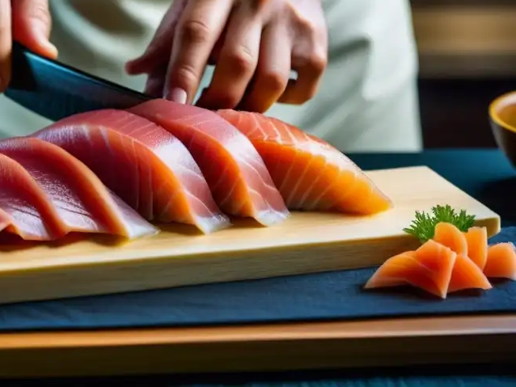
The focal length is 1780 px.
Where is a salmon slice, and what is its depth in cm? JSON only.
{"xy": [139, 165], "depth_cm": 92.2}
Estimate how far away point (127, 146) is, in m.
0.923
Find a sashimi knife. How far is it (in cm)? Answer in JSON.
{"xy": [62, 88], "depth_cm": 101.7}
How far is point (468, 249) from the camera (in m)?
0.886
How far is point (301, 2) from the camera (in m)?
1.031
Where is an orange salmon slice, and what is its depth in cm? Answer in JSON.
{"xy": [309, 168], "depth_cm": 94.6}
